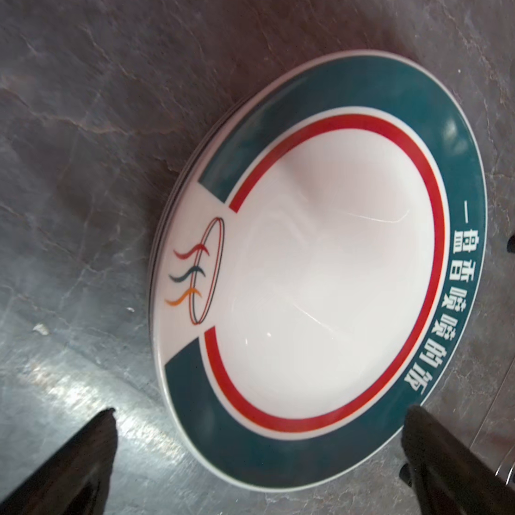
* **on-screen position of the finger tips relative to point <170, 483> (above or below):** Above.
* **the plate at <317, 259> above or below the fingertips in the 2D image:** Above.
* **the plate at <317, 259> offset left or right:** Right: 29 mm.
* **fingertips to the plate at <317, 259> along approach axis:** 75 mm.
